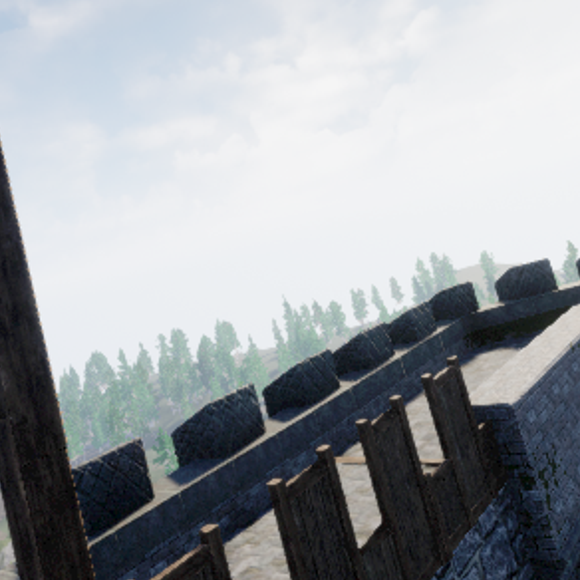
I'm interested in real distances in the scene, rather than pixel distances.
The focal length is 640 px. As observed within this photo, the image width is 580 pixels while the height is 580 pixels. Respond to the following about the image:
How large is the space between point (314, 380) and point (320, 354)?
2.14ft

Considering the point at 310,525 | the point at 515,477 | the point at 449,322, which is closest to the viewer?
the point at 310,525

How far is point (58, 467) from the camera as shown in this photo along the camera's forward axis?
3696 millimetres

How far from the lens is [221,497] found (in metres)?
11.2

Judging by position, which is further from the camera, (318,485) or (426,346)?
(426,346)

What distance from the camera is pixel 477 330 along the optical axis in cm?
2162

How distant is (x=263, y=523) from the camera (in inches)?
449

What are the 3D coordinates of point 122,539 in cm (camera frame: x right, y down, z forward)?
(-251, 355, 950)

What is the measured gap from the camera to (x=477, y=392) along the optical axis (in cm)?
1249

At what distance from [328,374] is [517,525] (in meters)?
4.76

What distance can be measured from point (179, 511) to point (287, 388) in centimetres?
457

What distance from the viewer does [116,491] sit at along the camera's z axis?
32.3ft

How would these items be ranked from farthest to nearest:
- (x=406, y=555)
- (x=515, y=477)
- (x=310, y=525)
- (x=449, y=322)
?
(x=449, y=322) → (x=515, y=477) → (x=406, y=555) → (x=310, y=525)

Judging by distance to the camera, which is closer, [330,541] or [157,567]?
[330,541]

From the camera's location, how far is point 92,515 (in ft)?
31.0

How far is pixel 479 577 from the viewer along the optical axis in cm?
1032

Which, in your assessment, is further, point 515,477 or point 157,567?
point 515,477

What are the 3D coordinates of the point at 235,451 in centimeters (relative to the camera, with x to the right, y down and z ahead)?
(-110, 287, 1204)

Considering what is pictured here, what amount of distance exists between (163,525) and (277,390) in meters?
5.00

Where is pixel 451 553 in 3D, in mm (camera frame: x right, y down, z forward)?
(2057, 3453, 9552)

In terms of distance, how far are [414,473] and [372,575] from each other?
64.4 inches

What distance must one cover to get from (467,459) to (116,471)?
212 inches

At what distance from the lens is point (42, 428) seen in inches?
143
